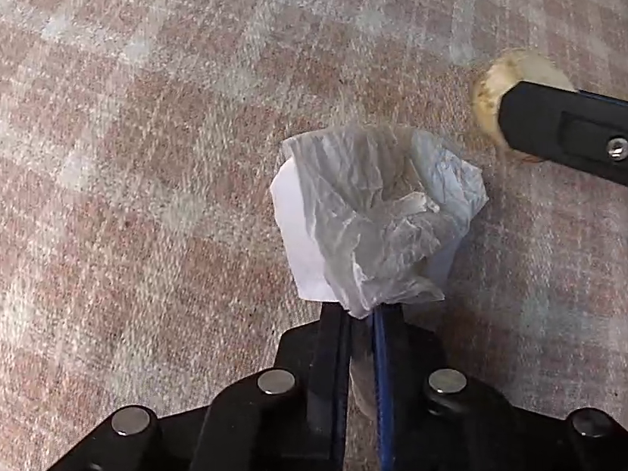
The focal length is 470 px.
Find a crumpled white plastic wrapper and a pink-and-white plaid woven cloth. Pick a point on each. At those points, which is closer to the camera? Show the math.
Crumpled white plastic wrapper: at (379, 225), depth ≈ 10.7 cm
Pink-and-white plaid woven cloth: at (114, 88), depth ≈ 14.0 cm
Depths: 10.7 < 14.0
Closer: crumpled white plastic wrapper
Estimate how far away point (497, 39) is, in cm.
19.3
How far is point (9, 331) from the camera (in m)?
0.101
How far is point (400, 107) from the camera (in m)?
0.165
